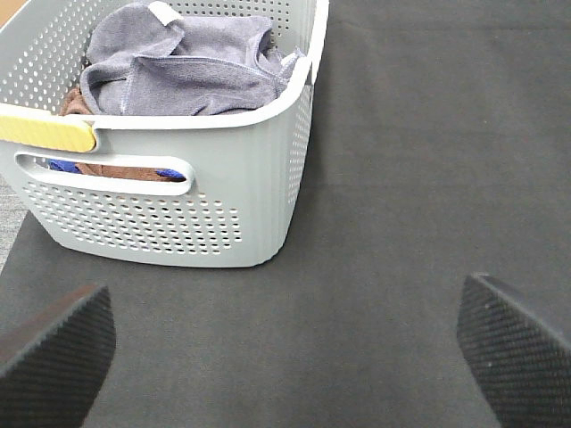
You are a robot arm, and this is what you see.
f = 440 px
Operator: The grey basket at (x=177, y=224) within 400 millimetres of the fingers' ends?
Robot: Yep
Operator: From where the fingers are now, what move reaches the towel at (x=177, y=67)? Give all three directions. In millimeters, please. Roughly is fine.
Robot: 98 to the left, 36 up, 346 forward
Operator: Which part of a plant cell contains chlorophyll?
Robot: The chloroplast
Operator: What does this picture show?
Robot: A light grey plastic basket with cloths inside sits on a dark surface, with two dark ribbed gripper fingers at the lower edges of the view.
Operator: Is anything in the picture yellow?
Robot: Yes, something is yellow.
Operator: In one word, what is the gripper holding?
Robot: Nothing
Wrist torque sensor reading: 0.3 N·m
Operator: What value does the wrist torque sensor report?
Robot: The wrist torque sensor reports 0.3 N·m.
